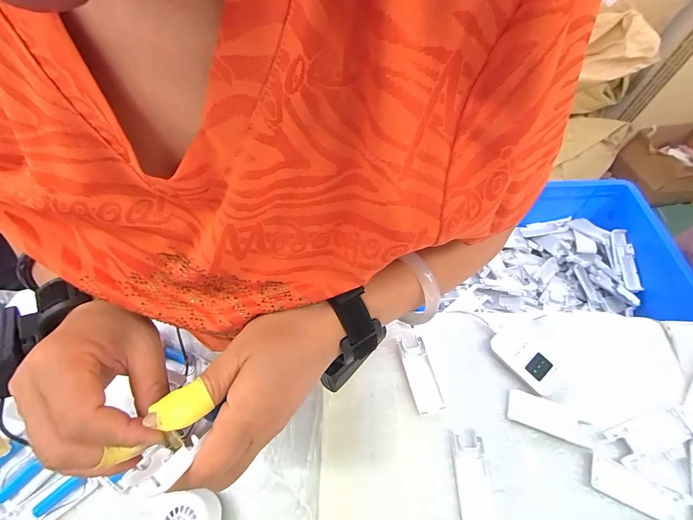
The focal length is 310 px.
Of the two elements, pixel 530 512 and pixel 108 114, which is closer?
pixel 108 114

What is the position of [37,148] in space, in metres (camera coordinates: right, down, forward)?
(-0.152, -0.055, 0.153)

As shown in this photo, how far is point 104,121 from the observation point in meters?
0.15

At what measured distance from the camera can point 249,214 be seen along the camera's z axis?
168 mm

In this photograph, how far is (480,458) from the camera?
0.39 metres

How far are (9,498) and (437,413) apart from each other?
51.9 cm

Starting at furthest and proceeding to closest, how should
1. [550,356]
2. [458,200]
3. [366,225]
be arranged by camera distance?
1. [550,356]
2. [366,225]
3. [458,200]

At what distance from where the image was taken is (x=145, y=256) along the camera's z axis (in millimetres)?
205

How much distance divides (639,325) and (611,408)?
0.530ft

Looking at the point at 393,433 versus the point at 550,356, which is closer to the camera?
the point at 393,433

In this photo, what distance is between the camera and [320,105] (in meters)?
0.14

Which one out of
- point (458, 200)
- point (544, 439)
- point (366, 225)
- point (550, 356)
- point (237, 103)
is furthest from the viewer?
point (550, 356)

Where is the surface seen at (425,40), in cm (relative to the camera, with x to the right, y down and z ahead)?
(3.2, -8.9, 12.7)

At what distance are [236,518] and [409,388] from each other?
257 mm

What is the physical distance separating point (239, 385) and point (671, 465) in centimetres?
55.2

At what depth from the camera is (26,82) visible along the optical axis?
0.14 metres

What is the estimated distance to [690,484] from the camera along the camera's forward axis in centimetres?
38.2

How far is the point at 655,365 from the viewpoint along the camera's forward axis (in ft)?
1.49

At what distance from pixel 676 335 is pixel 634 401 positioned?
14.7 centimetres

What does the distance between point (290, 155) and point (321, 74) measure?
0.129ft

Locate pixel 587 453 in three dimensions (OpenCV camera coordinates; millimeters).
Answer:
(306, 245, 395)

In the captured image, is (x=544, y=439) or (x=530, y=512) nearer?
(x=530, y=512)

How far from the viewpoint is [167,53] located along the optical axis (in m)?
0.14
